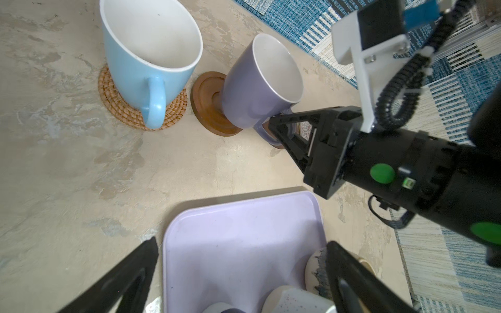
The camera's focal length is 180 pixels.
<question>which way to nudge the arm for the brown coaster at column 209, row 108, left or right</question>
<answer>left</answer>
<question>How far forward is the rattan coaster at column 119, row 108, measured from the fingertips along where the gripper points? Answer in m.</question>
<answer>0.155 metres</answer>
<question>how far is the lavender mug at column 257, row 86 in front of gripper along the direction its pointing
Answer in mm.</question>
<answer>137 millimetres</answer>
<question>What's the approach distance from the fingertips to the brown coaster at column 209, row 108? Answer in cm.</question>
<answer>22.0 centimetres</answer>
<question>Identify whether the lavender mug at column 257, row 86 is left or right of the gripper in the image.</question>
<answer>right</answer>
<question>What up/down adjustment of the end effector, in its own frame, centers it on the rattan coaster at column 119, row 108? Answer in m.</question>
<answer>0.035 metres up</answer>
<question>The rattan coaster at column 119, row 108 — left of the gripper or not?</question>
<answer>yes</answer>
